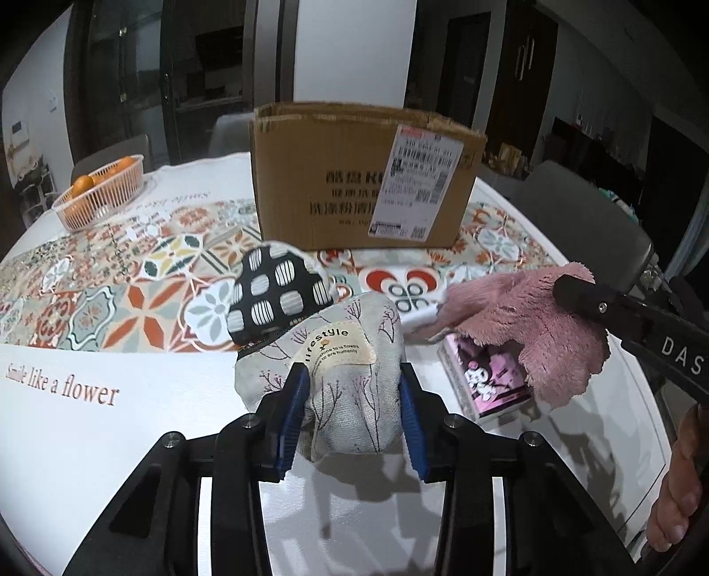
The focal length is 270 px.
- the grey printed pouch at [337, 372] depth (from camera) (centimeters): 11.4
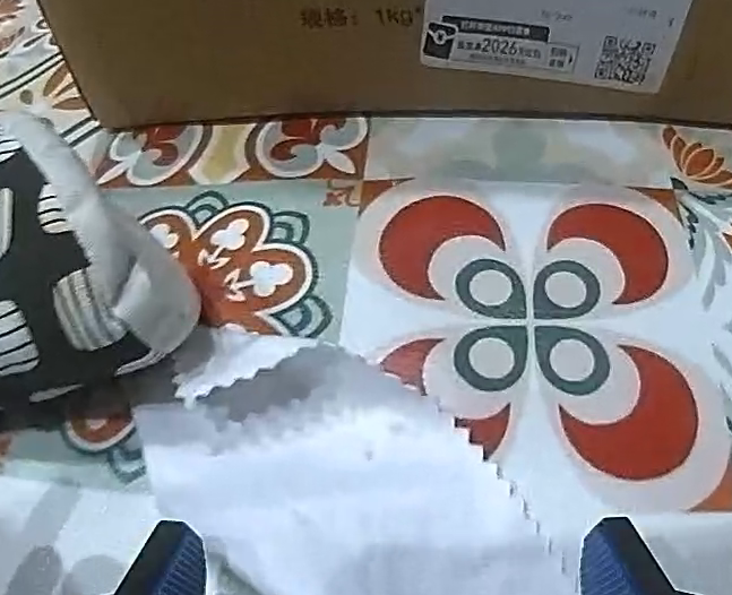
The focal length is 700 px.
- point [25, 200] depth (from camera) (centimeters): 13.0
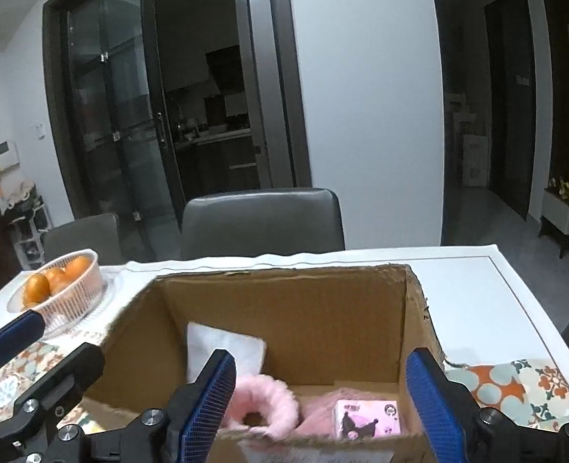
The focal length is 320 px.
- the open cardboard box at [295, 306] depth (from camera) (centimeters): 26.2
